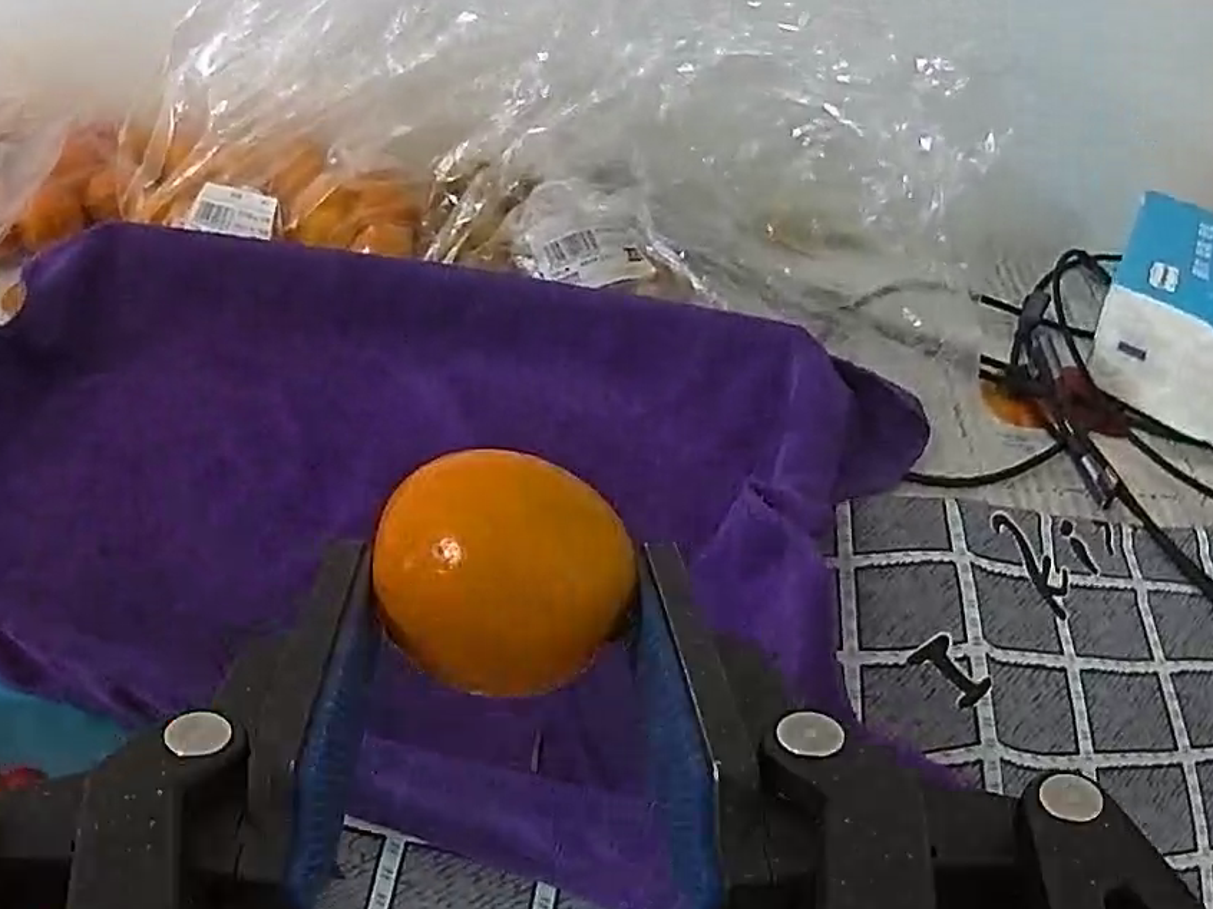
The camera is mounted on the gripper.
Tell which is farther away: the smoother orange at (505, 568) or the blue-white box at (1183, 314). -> The more distant is the blue-white box.
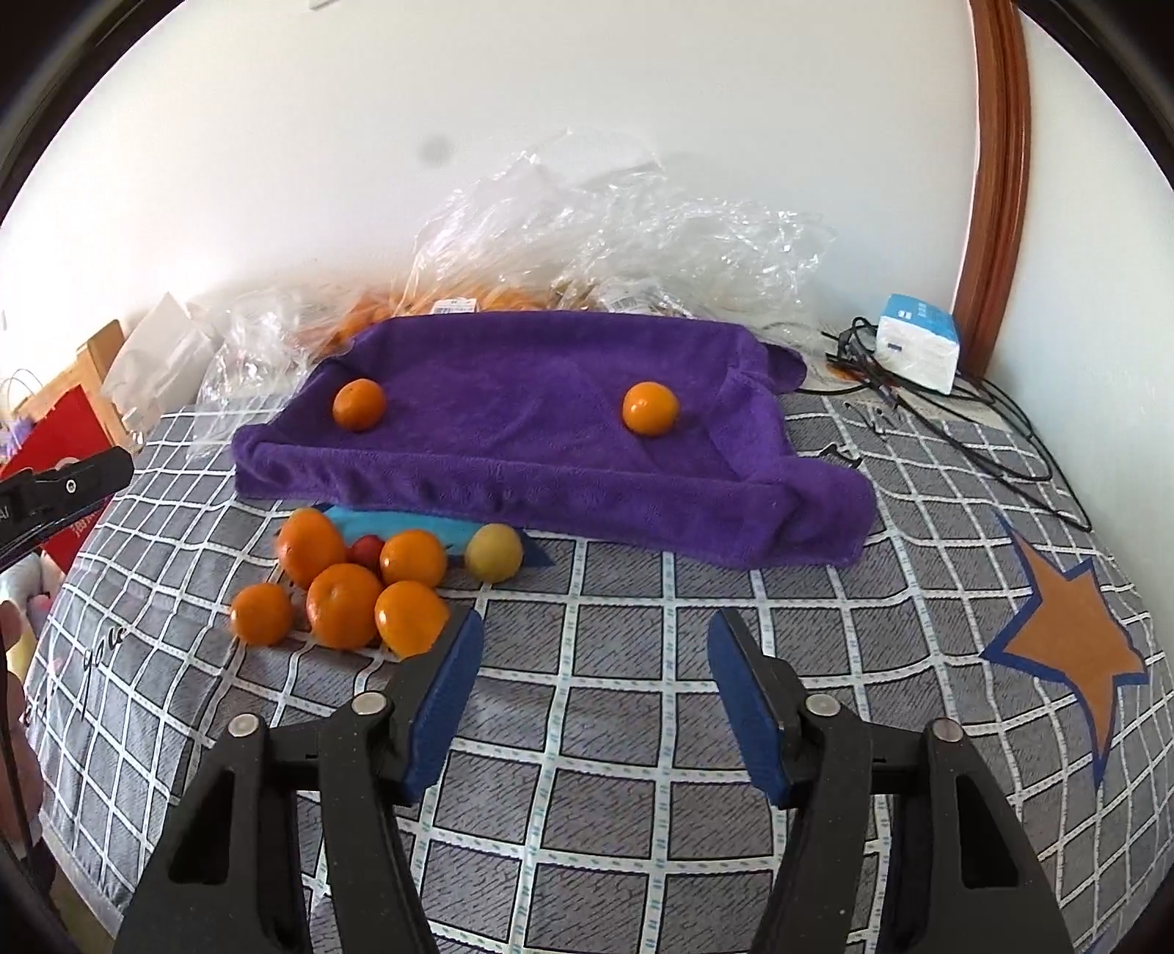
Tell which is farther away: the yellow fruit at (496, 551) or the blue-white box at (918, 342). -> The more distant is the blue-white box.
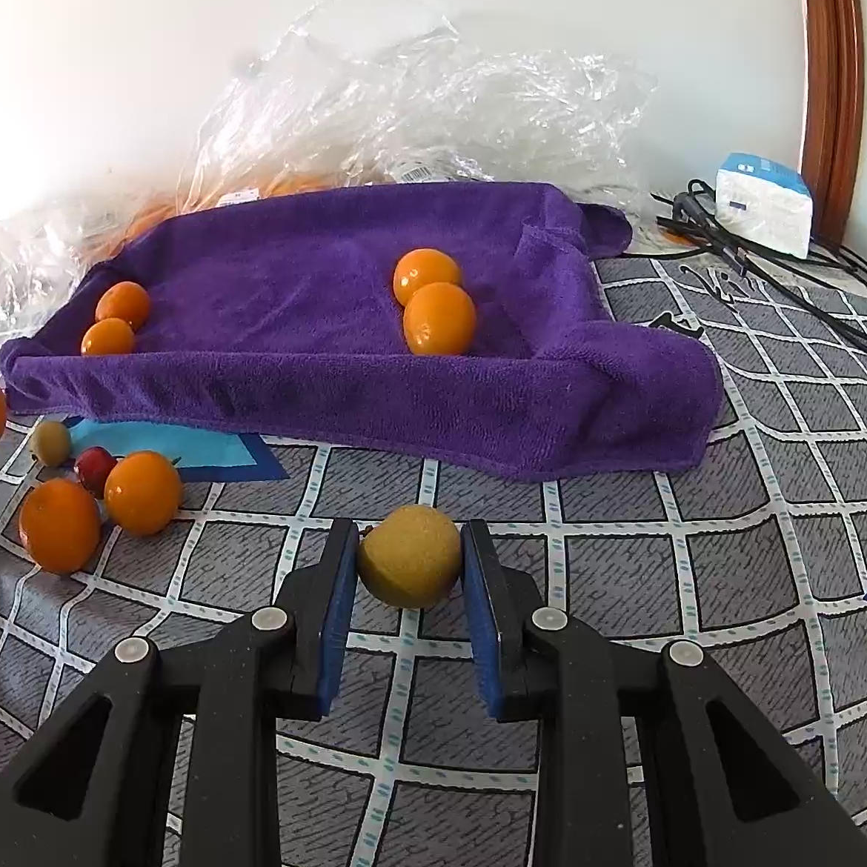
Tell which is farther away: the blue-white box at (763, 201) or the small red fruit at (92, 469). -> The more distant is the blue-white box.
